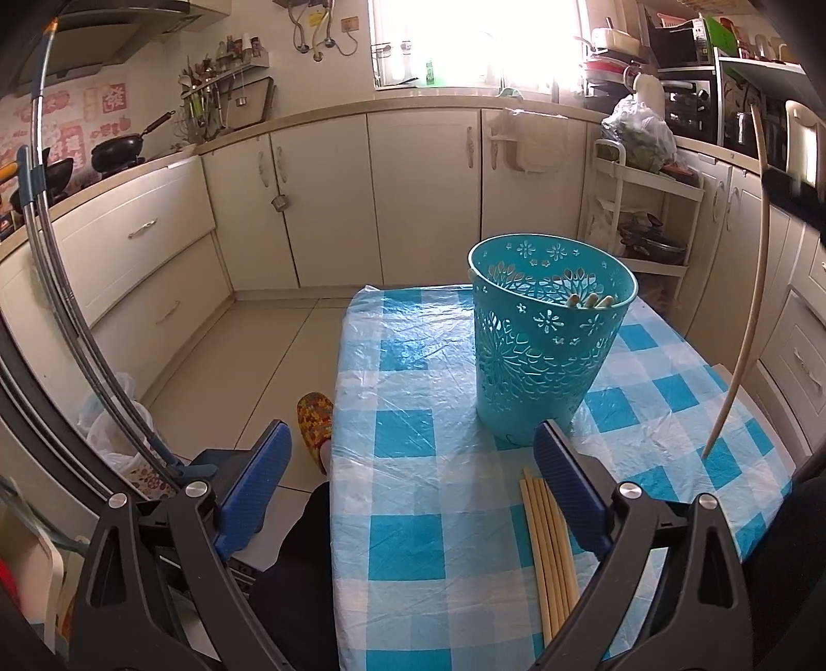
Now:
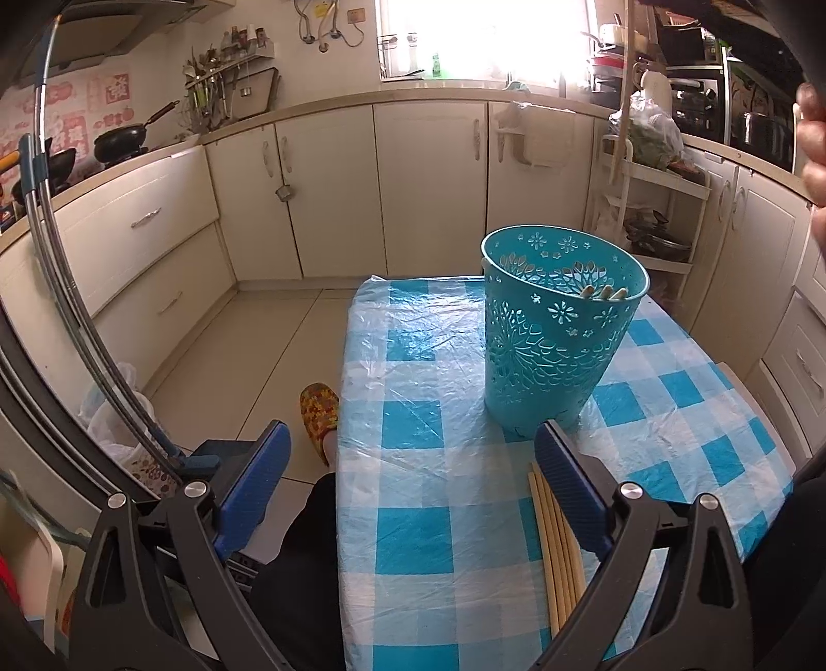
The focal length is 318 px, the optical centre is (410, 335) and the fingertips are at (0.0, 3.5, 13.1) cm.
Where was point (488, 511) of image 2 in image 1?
[480, 519]
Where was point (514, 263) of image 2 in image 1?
[503, 272]
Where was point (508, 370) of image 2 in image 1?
[497, 379]
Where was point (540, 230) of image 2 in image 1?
[529, 238]
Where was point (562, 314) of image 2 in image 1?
[548, 323]
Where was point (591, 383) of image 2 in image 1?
[581, 390]
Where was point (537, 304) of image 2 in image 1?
[523, 314]
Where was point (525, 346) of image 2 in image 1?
[513, 355]
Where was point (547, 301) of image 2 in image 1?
[532, 311]
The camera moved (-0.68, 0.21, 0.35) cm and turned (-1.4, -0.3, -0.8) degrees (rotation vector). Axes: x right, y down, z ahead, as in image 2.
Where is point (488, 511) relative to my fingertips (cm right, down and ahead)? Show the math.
Match in image 1: (480, 519)
Lens distortion: too large to triangulate
Depth by eye ≈ 21.4 cm
Right of the camera ≈ 6.0 cm
Down from the camera ≈ 13.6 cm
Offset = (right, down, depth) - fingertips = (6.0, 13.6, 21.4) - (0.0, 3.5, 13.1) = (6.0, 10.1, 8.3) cm
Would closing now pinch that exact spot? no
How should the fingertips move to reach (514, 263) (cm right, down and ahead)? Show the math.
Match in image 1: (503, 272)
Lens distortion: small
Corrected for the turn = (503, 272) rotated by (1.4, 0.3, 0.8) degrees = (506, 265)
Disparity in x = 506 - 514 = -8 px, too small to triangulate
Depth by eye ≈ 26.8 cm
Right of the camera ≈ 9.2 cm
Down from the camera ≈ -6.4 cm
Offset = (right, down, depth) - fingertips = (9.2, -6.4, 26.8) - (0.0, 3.5, 13.1) = (9.2, -9.9, 13.7) cm
Would closing now pinch that exact spot? no
